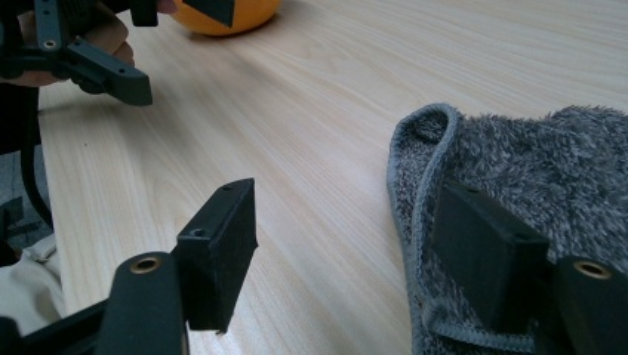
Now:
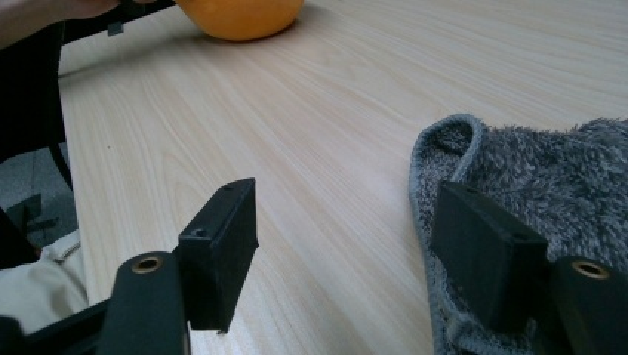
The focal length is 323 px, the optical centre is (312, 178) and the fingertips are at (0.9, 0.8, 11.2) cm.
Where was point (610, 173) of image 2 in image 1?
[580, 158]
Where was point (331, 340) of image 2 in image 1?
[311, 332]
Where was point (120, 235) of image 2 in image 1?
[97, 233]
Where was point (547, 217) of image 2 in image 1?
[521, 203]
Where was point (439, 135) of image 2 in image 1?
[416, 125]
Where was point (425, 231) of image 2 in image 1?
[403, 220]
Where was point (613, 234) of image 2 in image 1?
[583, 217]
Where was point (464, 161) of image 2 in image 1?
[439, 150]
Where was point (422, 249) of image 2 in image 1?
[400, 238]
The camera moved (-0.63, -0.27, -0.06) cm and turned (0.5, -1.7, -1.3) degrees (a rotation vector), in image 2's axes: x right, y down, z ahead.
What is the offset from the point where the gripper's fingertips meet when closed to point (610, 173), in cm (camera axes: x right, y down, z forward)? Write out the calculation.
Match in image 1: (580, 158)
Lens distortion: small
With the camera's turn undone = (580, 158) rotated by (-0.5, 1.7, 1.3) degrees = (597, 167)
Disparity in x = 597 - 610 = -13 px
Pixels from centre = 597 - 312 = 285 px
Depth = (focal length · move right - pixels from centre · move ahead) / disparity = (323 · (-0.63) - 285 · (-0.06)) / (-13) = (-203.49 - (-17.1)) / (-13) = -186.39 / (-13) = 14.3 cm
Right of the camera ≈ 13.4 cm
Down from the camera ≈ -0.2 cm
From the fingertips = (right, down, depth) - fingertips = (13.4, -0.2, 14.3) - (0.9, 0.8, 11.2) = (12.5, -1.0, 3.1) cm
Is that point where the fingertips would close? no
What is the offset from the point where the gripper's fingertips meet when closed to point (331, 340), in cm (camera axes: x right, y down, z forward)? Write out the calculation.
Match in image 1: (311, 332)
Lens distortion: small
With the camera's turn undone = (311, 332) rotated by (-0.5, 1.7, 1.3) degrees = (317, 336)
Disparity in x = 317 - 331 = -14 px
Pixels from centre = 317 - 312 = 5 px
Depth = (focal length · move right - pixels from centre · move ahead) / disparity = (323 · (-0.63) - 5 · (-0.06)) / (-14) = (-203.49 - (-0.3)) / (-14) = -203.19 / (-14) = 14.5 cm
Right of the camera = (x - centre x) · depth / focal length = (331 - 312) · 14.5 / 323 = 0.9 cm
Down from the camera = (y - centre y) · depth / focal length = (340 - 178) · 14.5 / 323 = 7.3 cm
From the fingertips = (right, down, depth) - fingertips = (0.9, 7.3, 14.5) - (0.9, 0.8, 11.2) = (0.0, 6.5, 3.3) cm
Is that point where the fingertips would close? no
